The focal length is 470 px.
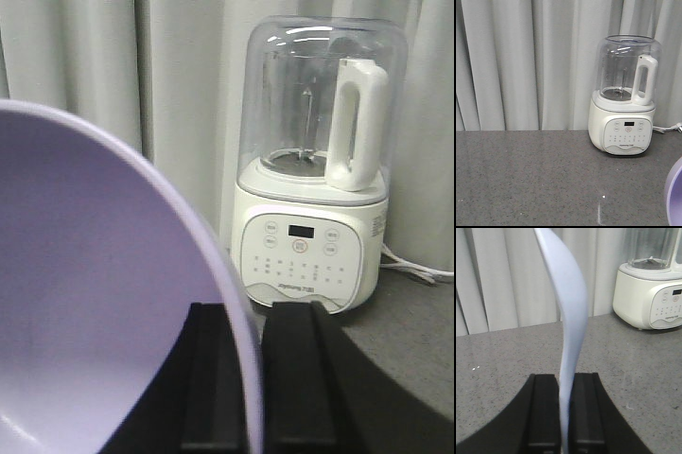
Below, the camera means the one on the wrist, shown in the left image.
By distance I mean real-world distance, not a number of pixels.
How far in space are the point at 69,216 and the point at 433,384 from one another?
0.485 m

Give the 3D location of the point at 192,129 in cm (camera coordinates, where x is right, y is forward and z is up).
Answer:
(-5.5, 75.3, 15.8)

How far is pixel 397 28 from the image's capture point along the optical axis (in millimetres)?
519

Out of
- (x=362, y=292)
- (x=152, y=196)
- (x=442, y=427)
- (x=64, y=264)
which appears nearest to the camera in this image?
(x=442, y=427)

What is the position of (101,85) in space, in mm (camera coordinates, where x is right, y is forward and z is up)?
(-199, 759, 227)

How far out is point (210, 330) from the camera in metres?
0.099

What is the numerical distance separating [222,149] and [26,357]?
62.6cm

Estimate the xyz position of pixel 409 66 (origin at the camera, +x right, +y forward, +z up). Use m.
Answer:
(0.253, 0.628, 0.222)

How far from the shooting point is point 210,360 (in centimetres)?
8.8

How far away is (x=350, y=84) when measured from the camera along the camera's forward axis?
52.6 cm

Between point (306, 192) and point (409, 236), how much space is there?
254mm

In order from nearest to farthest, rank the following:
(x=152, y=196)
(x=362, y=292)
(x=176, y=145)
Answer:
(x=152, y=196)
(x=362, y=292)
(x=176, y=145)

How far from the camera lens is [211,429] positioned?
0.072 m

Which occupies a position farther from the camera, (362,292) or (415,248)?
(415,248)

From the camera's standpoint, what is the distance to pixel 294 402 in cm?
7.8

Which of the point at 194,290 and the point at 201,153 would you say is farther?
the point at 201,153

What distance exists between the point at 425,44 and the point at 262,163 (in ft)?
0.894

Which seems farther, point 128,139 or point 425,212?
point 128,139

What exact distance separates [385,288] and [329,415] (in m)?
0.650

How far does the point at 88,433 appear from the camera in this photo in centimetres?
15.4

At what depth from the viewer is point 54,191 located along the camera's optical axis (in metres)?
0.139

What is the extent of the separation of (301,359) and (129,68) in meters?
0.723

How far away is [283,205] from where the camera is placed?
55.1 cm
